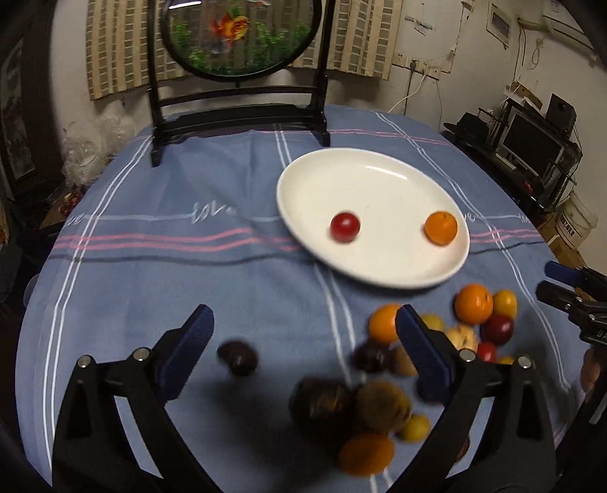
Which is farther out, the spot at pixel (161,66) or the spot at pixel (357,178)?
the spot at pixel (161,66)
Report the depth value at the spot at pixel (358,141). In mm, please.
450 mm
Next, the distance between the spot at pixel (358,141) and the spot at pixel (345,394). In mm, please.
454 mm
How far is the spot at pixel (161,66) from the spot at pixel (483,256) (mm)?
1230 mm
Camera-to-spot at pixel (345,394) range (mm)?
134 mm
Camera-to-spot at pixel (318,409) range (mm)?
124 mm
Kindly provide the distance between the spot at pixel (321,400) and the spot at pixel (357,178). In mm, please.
298 mm
